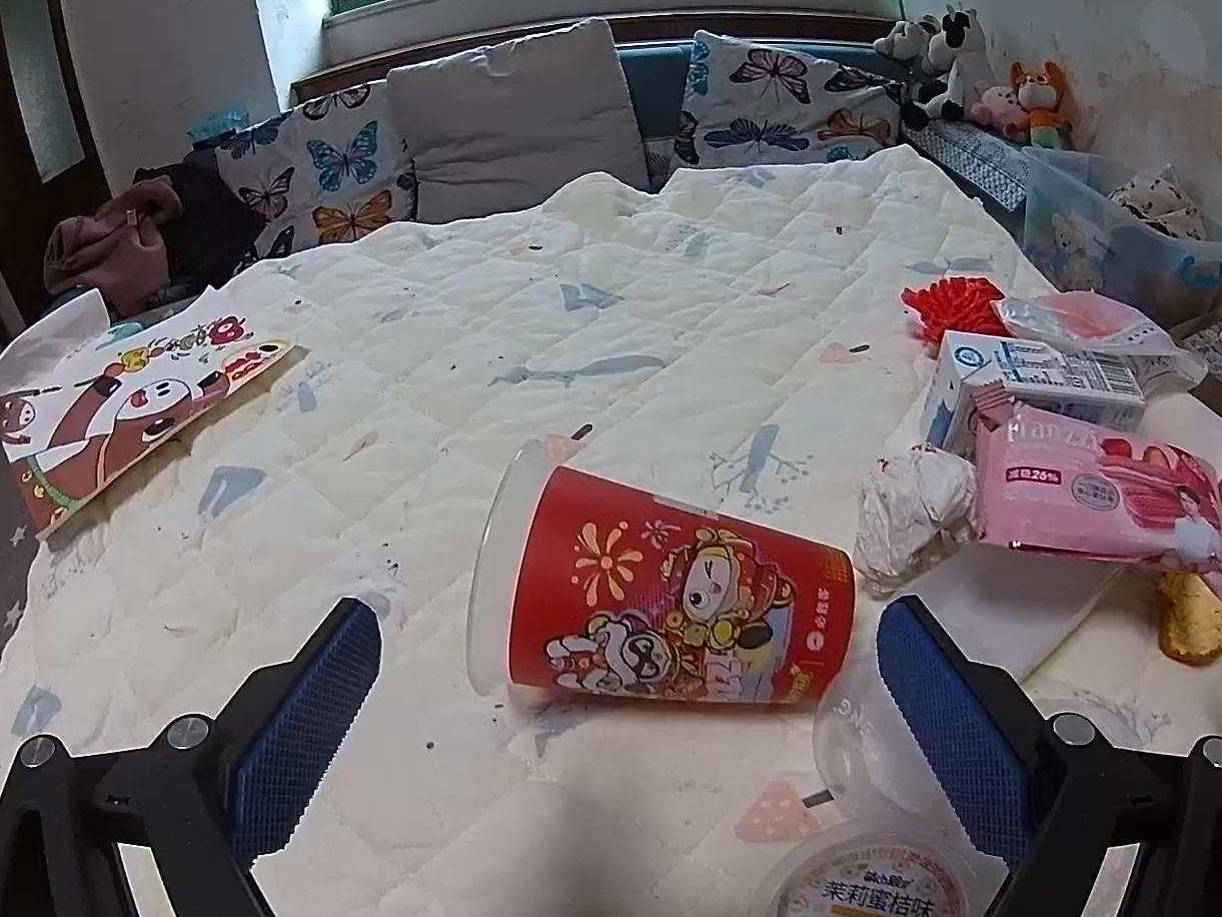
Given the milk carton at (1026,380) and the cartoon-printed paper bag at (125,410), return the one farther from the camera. I'd go with the cartoon-printed paper bag.
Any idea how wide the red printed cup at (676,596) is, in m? About 0.065 m across.
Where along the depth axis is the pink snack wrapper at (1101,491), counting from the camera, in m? I'd say 0.174 m.
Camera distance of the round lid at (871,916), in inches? Its depth is about 5.0 in.
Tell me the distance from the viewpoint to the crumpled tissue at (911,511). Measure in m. Roughly 0.205 m.
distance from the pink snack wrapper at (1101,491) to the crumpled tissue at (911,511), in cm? About 7.7 cm apart.
